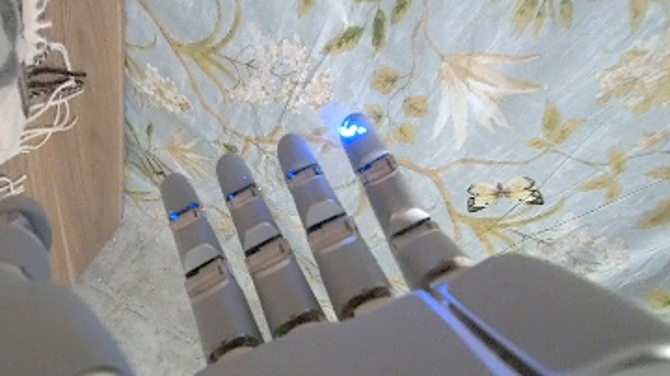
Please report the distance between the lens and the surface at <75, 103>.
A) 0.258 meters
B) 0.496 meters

B)

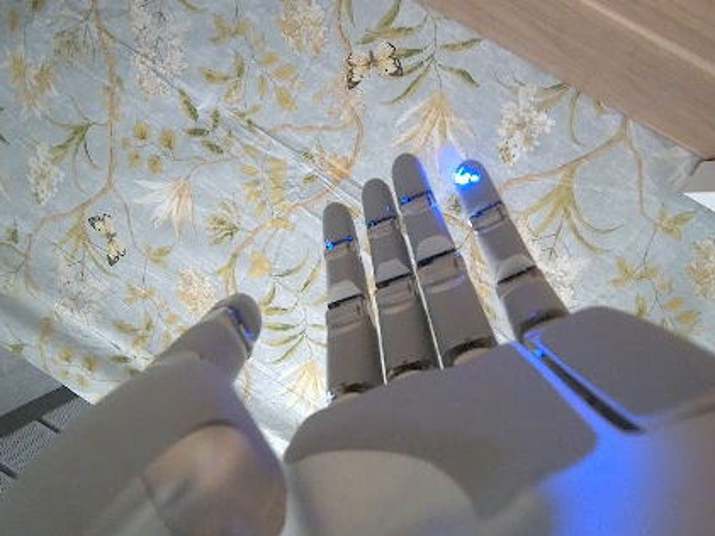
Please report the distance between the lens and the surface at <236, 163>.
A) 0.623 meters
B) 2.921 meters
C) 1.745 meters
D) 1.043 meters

A)

